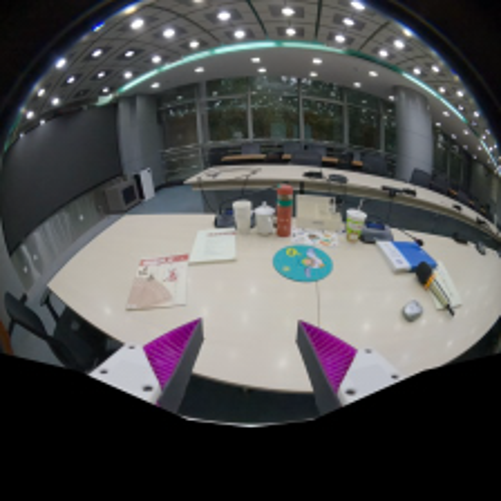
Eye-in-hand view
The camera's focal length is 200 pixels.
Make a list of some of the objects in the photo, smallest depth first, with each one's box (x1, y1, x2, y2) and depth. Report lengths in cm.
- red and white magazine: [125, 253, 188, 311], 63.8 cm
- blue book: [376, 242, 436, 273], 63.9 cm
- round teal mat: [273, 246, 333, 282], 69.4 cm
- white cup: [347, 208, 367, 242], 71.6 cm
- red cylindrical bottle: [277, 183, 293, 237], 75.3 cm
- white notebook: [190, 228, 237, 264], 80.9 cm
- white teapot: [255, 201, 275, 235], 81.3 cm
- white cup: [233, 199, 253, 233], 82.1 cm
- black chair: [291, 150, 322, 168], 259.4 cm
- black chair: [338, 152, 353, 170], 264.3 cm
- black chair: [362, 154, 389, 177], 267.1 cm
- black chair: [242, 143, 259, 154], 422.6 cm

